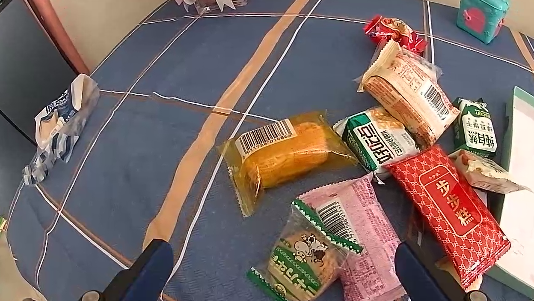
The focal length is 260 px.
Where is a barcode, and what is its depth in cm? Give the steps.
Location: (270, 133)
Opposite edges: (237, 148), (291, 125)
Apparent size = √((291 − 237)² + (148 − 125)²) = 59 px
Actual size ≈ 4.9 cm
Depth = focal length × actual size / apparent size = 260 × 4.9 / 59 = 21.6 cm
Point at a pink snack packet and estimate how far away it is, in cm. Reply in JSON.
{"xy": [348, 207], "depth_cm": 18.7}
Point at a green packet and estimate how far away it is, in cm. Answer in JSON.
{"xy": [308, 257], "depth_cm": 17.1}
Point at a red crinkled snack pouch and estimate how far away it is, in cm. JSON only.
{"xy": [458, 217], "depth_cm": 15.9}
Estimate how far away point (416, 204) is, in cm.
17.5
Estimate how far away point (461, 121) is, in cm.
22.0
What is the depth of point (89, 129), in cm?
34.1
